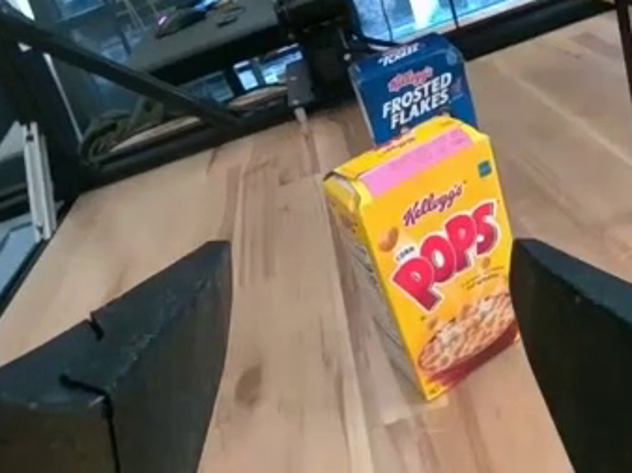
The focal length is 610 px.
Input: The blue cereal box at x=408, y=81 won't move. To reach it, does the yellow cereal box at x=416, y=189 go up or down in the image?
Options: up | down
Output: up
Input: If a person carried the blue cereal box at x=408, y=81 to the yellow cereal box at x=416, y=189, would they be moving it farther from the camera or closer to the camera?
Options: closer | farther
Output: closer
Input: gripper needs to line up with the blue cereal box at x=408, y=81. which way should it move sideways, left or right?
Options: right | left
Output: right
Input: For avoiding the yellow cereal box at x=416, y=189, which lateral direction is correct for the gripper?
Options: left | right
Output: left
